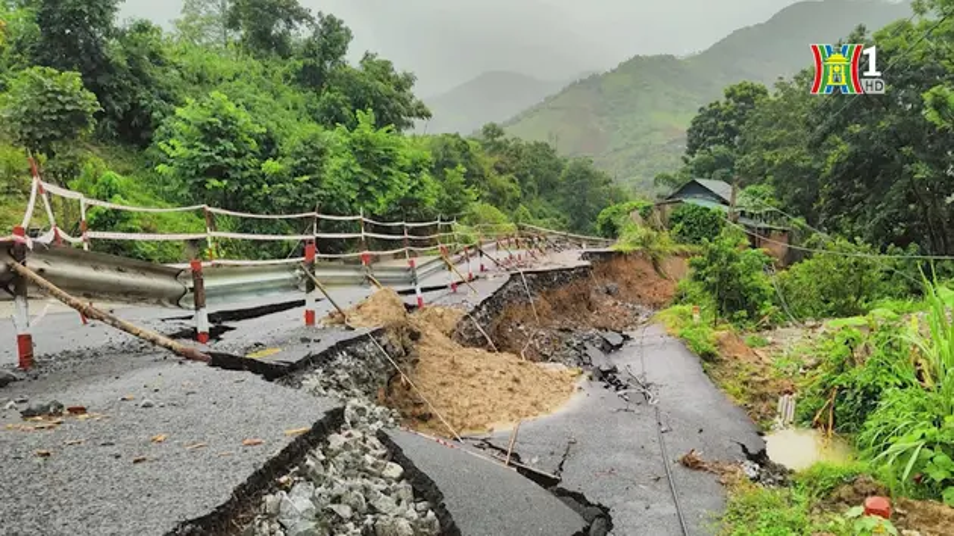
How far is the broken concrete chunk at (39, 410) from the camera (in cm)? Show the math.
Opposite edges: (20, 412), (64, 407)
Actual span ≈ 27.7 cm
Apparent span = √((64 - 20)² + (412 - 407)²) = 44 px
Focal length ≈ 600 px
Distance = focal length × actual span / apparent span = 600 × 27.7 / 44 = 377.7 cm
